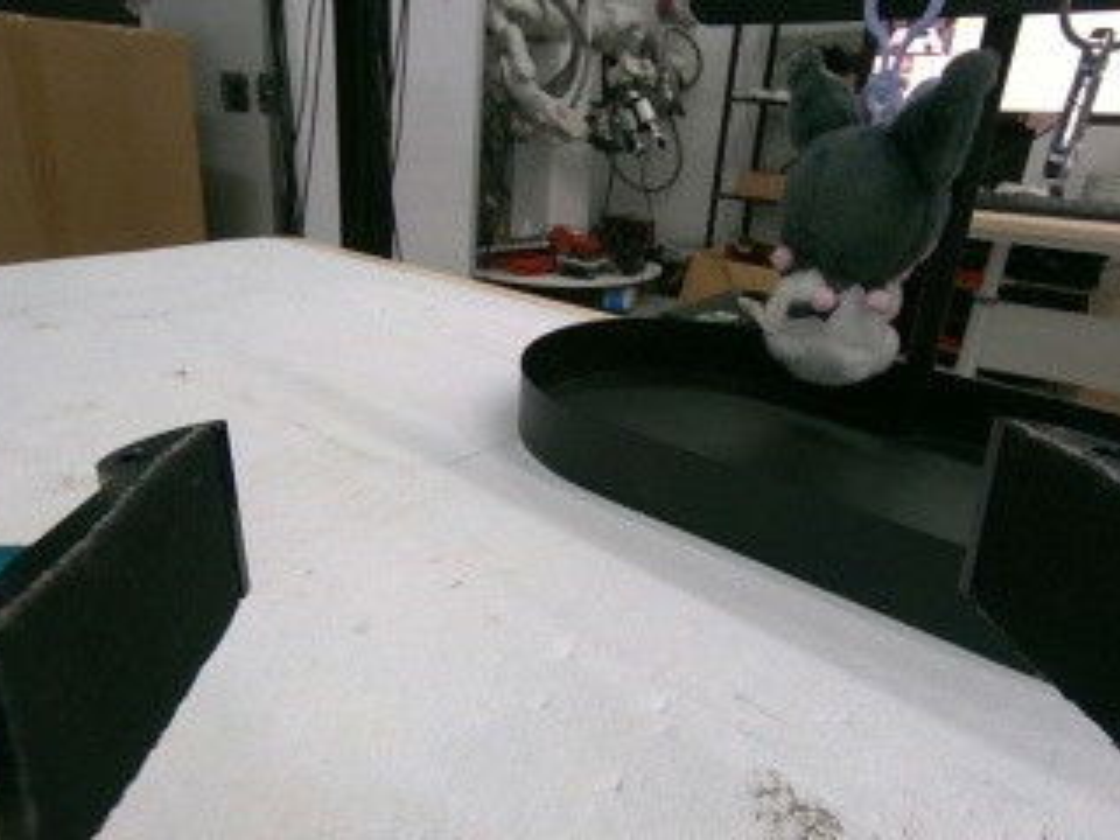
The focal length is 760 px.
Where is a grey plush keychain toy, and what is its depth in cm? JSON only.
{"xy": [862, 204], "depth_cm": 28.0}
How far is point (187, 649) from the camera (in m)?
0.079
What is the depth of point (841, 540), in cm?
22.5
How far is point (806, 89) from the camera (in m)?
0.310
